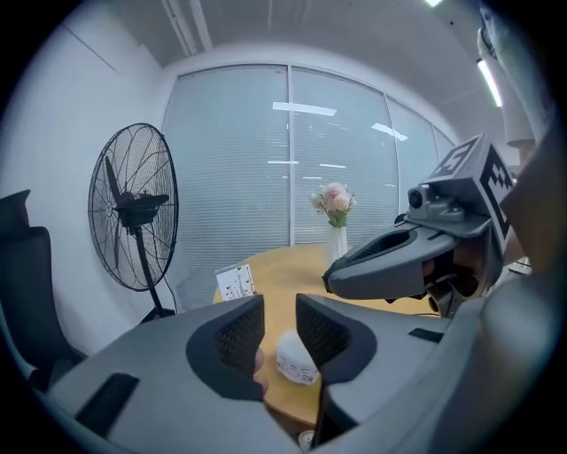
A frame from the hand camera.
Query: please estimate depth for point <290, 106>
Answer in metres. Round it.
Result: about 0.87 m
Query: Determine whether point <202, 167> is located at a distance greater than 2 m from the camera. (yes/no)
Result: no
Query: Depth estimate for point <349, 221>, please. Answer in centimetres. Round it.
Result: about 105 cm
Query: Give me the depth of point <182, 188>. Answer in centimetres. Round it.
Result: about 87 cm
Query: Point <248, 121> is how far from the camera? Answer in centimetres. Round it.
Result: about 85 cm
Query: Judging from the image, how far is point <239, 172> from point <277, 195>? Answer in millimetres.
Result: about 326 mm
